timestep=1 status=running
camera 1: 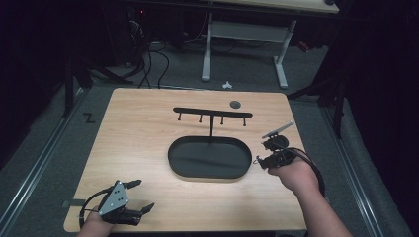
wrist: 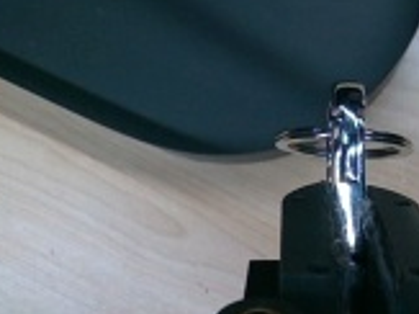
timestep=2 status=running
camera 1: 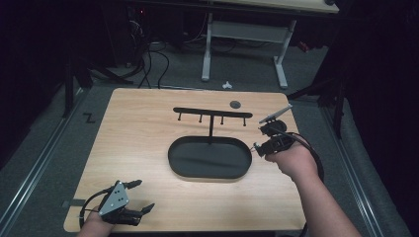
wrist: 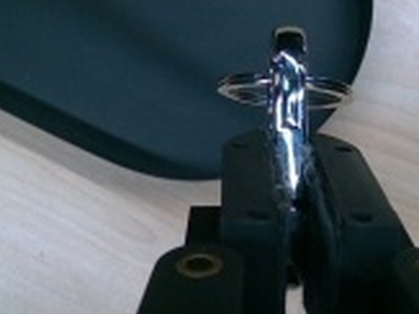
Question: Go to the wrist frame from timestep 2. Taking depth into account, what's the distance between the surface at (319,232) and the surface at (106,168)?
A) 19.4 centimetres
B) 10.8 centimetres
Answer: A)

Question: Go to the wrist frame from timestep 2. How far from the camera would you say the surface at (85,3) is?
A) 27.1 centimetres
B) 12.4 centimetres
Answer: A)

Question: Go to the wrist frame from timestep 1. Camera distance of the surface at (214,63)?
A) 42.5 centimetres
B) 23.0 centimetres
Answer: B)

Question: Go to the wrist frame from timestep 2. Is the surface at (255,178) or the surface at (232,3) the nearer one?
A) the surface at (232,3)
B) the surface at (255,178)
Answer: B)

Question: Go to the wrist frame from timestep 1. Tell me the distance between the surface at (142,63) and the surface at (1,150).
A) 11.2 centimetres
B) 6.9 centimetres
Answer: B)

